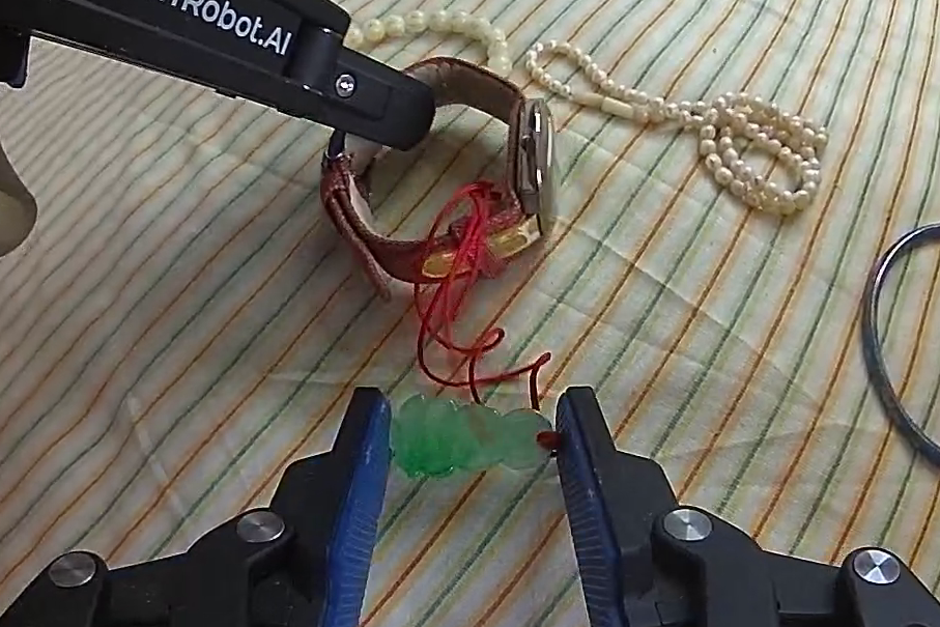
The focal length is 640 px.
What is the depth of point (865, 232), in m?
0.15
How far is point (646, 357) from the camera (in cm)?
13.6
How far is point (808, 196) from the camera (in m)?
0.15
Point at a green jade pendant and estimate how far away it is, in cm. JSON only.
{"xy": [436, 438], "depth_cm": 12.3}
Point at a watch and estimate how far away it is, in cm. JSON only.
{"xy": [523, 219], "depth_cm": 13.9}
